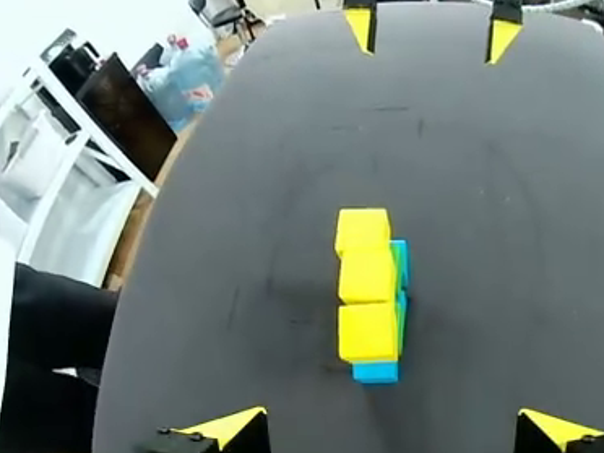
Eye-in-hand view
For this photo, is point 294,382 or point 565,69 closer to the camera? point 294,382
Distance from camera: which is greater, point 406,431 or point 351,72? point 351,72
Is point 164,120 out past 400 cm from the camera? Write 1 for yes and 0 for no. 0
Quick check: how far is point 301,388 from point 351,72? I need it in cm. 42.0 cm
Is point 505,30 more than 39 cm from where the picture was taken? Write 1 for yes and 0 for no. 0
Point 301,388 is less than 20 cm from camera, true? Write 1 for yes and 0 for no. 0
